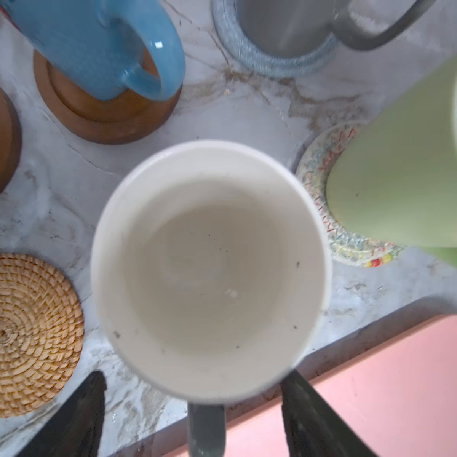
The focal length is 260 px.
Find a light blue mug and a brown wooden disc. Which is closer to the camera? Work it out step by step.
Light blue mug: at (84, 43), depth: about 11.6 cm
Brown wooden disc: at (107, 111), depth: about 17.6 cm
Depths: 11.6 < 17.6
Closer to the camera: light blue mug
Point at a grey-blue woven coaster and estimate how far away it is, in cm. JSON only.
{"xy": [266, 63], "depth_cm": 18.8}
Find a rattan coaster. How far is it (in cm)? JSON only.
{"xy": [5, 336], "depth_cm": 16.9}
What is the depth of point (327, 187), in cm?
17.8
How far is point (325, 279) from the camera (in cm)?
7.5
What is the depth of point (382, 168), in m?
0.114
